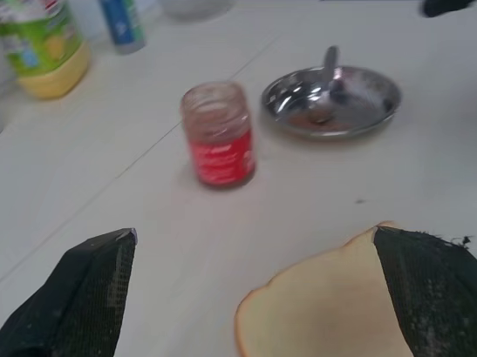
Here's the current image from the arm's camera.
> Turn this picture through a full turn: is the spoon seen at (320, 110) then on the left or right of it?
Right
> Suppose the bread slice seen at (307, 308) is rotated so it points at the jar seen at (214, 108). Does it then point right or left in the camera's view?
Left
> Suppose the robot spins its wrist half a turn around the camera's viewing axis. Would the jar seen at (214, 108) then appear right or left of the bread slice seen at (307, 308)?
Right
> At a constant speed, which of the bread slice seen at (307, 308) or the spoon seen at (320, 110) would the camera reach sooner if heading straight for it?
The bread slice
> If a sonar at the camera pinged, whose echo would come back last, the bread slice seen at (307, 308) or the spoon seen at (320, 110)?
The spoon
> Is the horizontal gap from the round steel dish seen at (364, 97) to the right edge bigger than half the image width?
No
